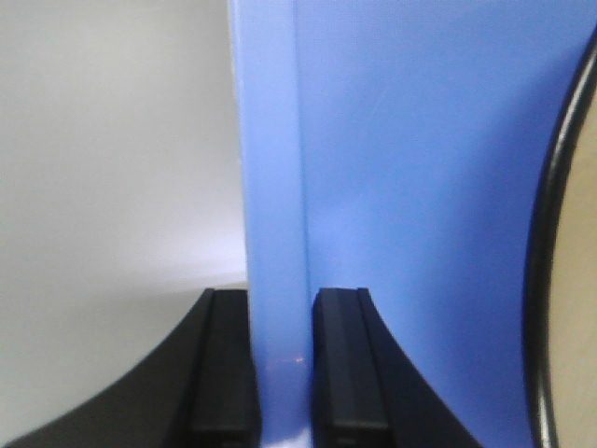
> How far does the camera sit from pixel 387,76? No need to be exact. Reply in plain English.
I'd estimate 162 mm.
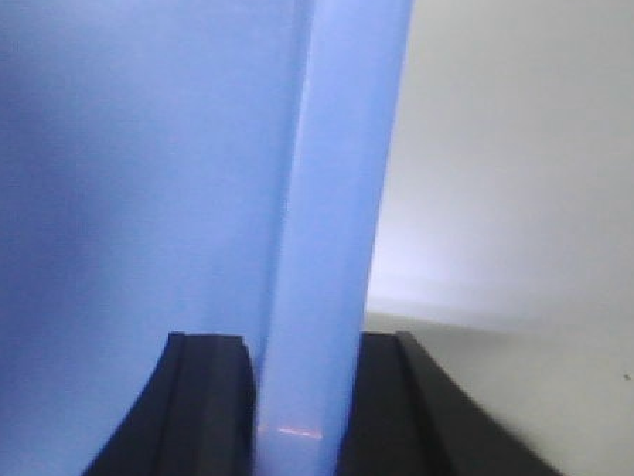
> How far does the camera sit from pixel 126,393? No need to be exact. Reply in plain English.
I'd estimate 177 mm.
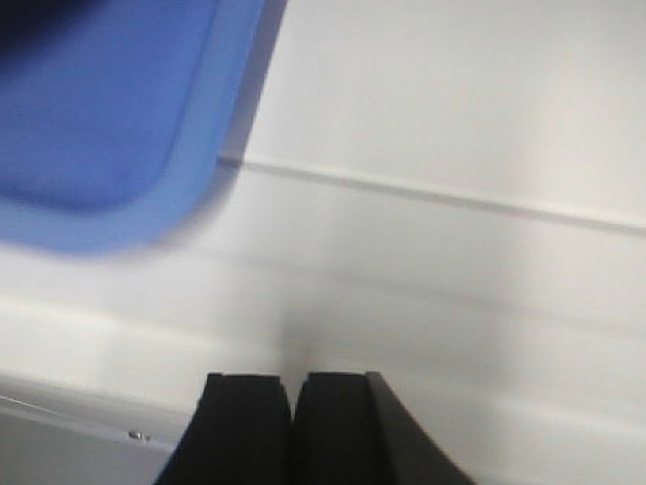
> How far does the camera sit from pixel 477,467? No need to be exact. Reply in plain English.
I'd estimate 202 mm.
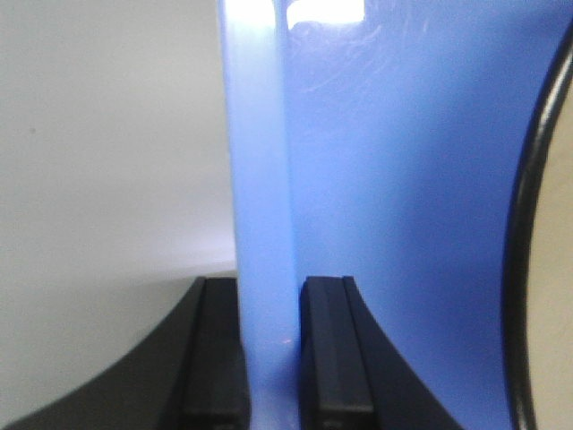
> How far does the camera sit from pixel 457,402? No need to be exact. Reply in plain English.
I'd estimate 175 mm.
